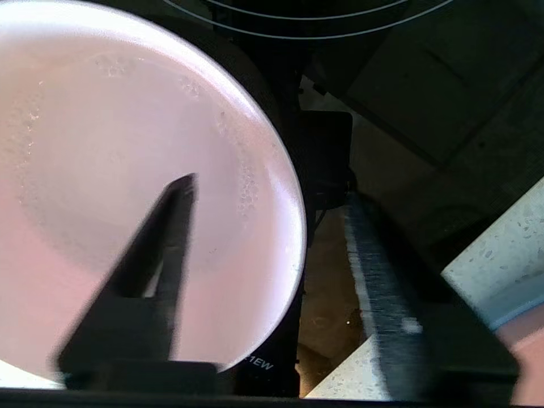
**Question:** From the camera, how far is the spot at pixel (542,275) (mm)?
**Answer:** 172 mm

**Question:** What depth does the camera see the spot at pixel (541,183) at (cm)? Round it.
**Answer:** 17 cm

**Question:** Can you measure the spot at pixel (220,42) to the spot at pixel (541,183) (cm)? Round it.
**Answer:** 15 cm

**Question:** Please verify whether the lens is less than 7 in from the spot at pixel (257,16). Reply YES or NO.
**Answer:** YES

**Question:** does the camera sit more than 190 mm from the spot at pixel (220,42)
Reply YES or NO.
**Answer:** NO

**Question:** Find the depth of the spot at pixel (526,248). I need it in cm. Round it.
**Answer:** 17 cm

